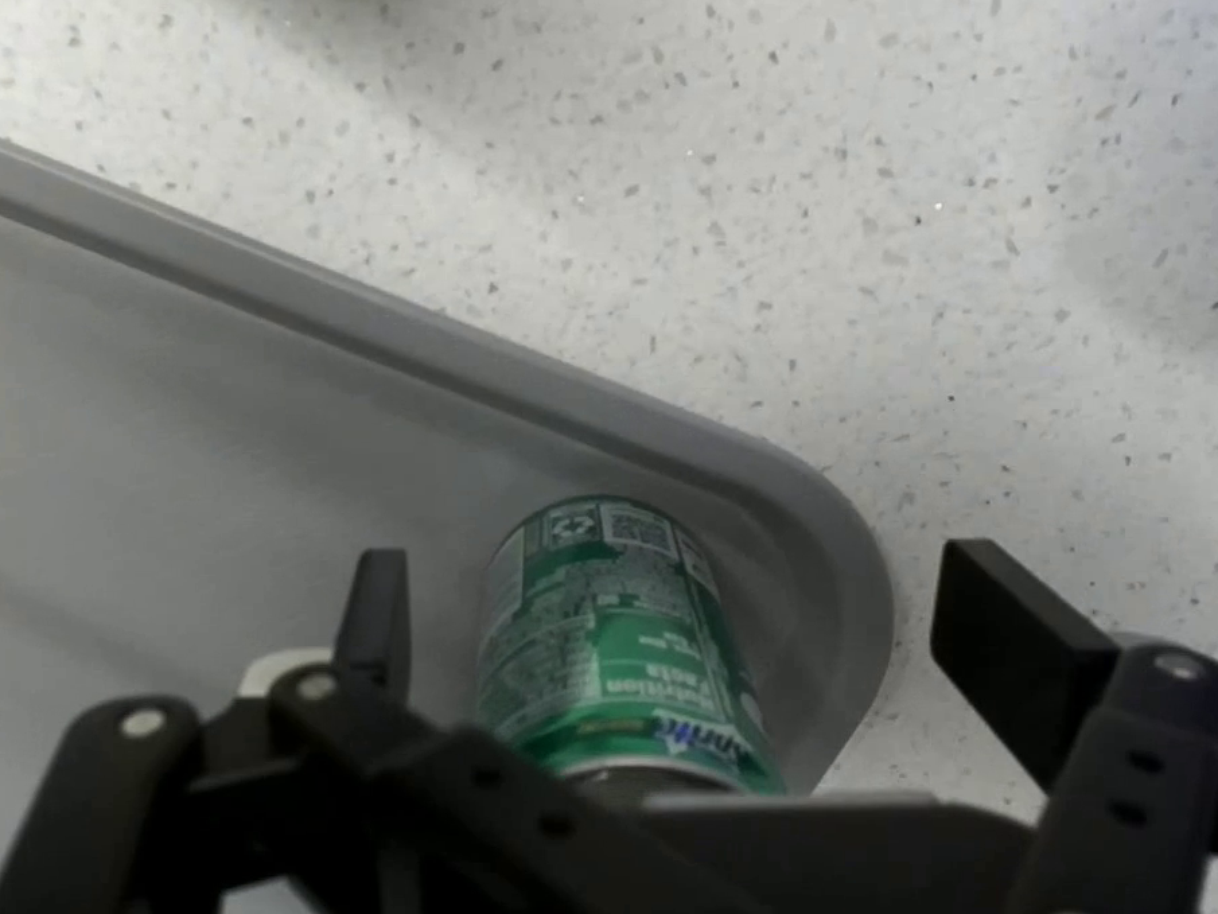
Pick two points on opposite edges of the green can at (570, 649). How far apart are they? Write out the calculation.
Physical size ≈ 5.0 cm
Endpoints: (478, 653), (732, 643)
Size in the image = √((732 - 478)² + (653 - 643)²) = 254 px
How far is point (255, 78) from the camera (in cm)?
21.0
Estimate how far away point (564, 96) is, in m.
0.208
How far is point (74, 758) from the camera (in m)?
0.100
